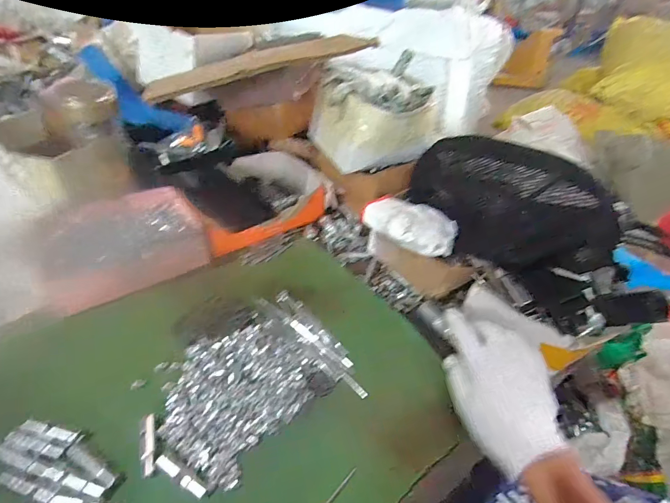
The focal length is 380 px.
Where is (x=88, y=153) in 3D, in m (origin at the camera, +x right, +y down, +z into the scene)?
(-0.330, -0.131, 0.502)

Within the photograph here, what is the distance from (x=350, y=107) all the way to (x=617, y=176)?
1201mm

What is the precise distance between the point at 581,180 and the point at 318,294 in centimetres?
33.2

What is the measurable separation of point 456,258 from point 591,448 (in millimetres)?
577

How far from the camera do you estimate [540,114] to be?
4.619ft

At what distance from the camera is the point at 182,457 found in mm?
320

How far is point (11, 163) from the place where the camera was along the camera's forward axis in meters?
0.486

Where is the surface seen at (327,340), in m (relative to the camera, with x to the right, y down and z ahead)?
(-0.009, 0.100, 0.422)

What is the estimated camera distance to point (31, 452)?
310mm

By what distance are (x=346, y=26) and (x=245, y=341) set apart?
40.86 inches

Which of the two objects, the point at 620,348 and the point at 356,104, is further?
the point at 620,348

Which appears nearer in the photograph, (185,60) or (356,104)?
(356,104)

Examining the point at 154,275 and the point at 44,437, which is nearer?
the point at 44,437

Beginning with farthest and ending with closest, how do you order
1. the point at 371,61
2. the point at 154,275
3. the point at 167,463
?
the point at 371,61 → the point at 154,275 → the point at 167,463

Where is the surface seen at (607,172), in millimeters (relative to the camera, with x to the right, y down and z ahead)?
(927, -267, 1277)

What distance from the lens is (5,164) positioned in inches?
19.10

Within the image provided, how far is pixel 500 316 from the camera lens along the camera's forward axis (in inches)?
15.92

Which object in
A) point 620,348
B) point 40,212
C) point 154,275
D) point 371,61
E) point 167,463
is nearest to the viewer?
point 167,463

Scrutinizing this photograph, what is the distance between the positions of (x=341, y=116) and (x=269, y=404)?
0.347 meters

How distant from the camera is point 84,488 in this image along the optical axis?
11.55 inches

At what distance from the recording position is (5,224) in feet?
1.698

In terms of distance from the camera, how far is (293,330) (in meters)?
0.427

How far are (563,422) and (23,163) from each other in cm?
108.6
